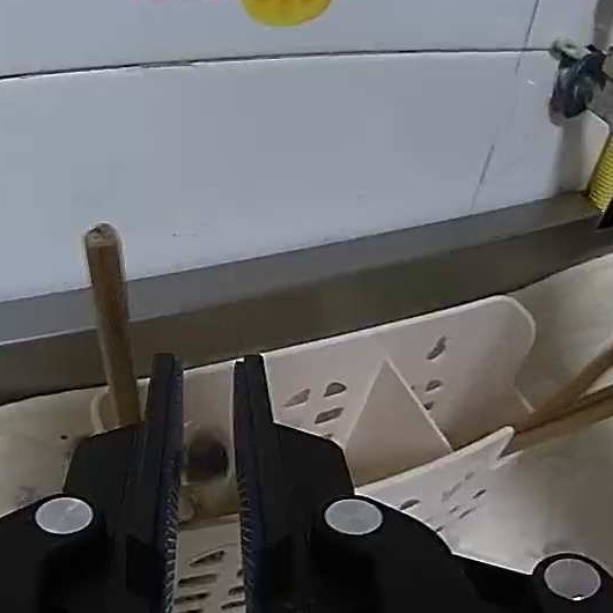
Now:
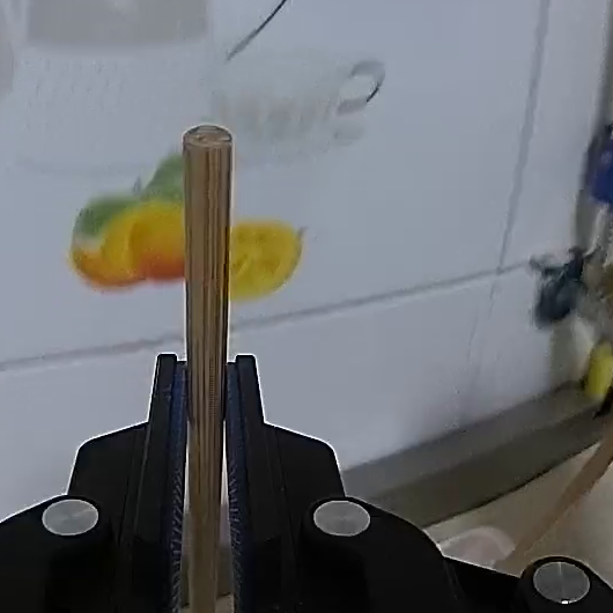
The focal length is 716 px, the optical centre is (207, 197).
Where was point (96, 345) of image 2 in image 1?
[131, 59]
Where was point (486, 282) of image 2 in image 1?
[510, 57]
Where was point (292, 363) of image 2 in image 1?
[318, 105]
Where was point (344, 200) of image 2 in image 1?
out of view
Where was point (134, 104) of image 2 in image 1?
out of view
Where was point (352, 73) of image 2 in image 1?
out of view
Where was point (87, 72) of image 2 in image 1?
out of view
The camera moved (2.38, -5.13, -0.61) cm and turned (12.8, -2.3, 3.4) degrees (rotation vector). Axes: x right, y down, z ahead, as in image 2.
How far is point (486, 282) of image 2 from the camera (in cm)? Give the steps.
Same point in image 1: (510, 57)
Lens distortion: too large to triangulate
Estimated depth ~ 36.6 cm
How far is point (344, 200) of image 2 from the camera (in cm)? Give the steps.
Same point in image 1: out of view, so can't triangulate
Estimated depth ~ 30.8 cm
